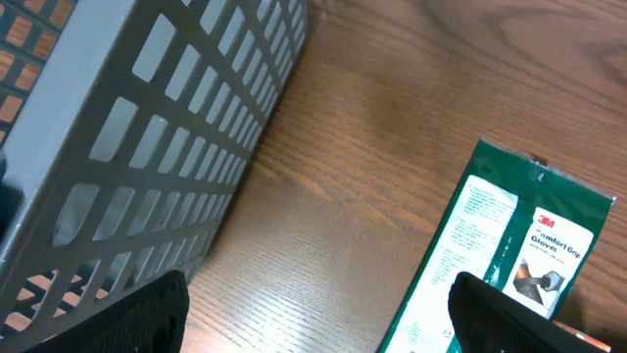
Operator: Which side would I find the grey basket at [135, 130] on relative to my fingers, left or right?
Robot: Left.
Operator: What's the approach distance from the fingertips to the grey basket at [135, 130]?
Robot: 5.6 centimeters.
